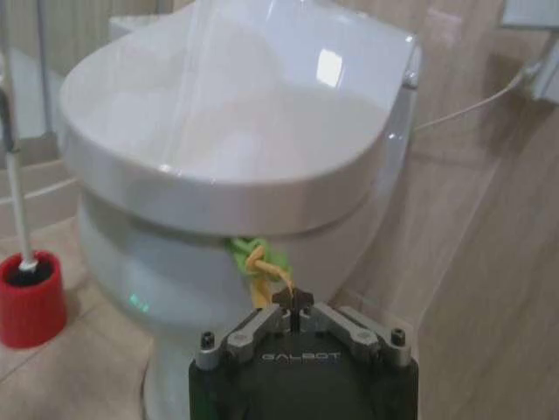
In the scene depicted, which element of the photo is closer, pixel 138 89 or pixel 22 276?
pixel 138 89

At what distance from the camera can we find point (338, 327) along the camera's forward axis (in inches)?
5.48

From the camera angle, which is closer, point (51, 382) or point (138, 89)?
point (138, 89)

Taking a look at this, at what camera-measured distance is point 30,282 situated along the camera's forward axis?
54.9 cm

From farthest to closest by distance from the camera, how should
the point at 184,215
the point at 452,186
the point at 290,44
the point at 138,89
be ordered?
the point at 452,186 > the point at 290,44 > the point at 138,89 > the point at 184,215

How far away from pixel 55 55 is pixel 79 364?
632 millimetres

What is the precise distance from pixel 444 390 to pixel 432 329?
0.549ft

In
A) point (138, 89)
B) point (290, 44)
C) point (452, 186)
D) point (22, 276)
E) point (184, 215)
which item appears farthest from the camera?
point (452, 186)

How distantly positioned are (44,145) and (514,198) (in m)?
1.14

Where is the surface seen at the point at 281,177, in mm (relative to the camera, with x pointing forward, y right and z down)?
(225, -1, -25)

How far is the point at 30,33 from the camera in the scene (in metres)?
0.69

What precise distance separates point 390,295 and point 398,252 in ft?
0.33

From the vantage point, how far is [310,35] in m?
0.43

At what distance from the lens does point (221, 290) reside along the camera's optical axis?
0.815 feet

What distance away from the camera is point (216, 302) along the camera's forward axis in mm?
251

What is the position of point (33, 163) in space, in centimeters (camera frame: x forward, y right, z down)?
(74.0, -65.6, -11.0)

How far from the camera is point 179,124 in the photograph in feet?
0.84

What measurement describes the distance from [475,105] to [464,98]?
0.104 ft

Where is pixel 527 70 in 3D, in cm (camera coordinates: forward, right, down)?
(59.9, 52.1, -23.7)

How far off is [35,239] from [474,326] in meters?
0.96

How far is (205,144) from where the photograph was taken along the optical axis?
0.24 metres

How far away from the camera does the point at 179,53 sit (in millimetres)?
363

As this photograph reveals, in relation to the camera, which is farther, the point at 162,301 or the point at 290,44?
the point at 290,44
